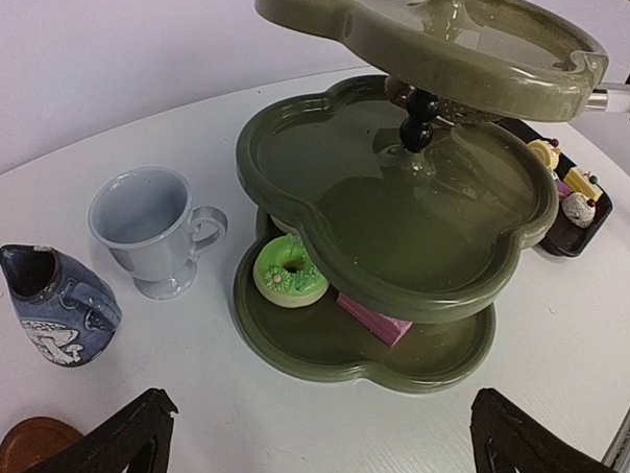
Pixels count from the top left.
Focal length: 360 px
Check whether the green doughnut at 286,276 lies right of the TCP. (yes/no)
No.

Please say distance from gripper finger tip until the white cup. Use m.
0.265 m.

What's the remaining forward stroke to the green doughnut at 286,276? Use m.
0.188 m.

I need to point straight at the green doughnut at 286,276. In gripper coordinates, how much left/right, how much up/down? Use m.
0.031 m to the left, then 0.071 m down.

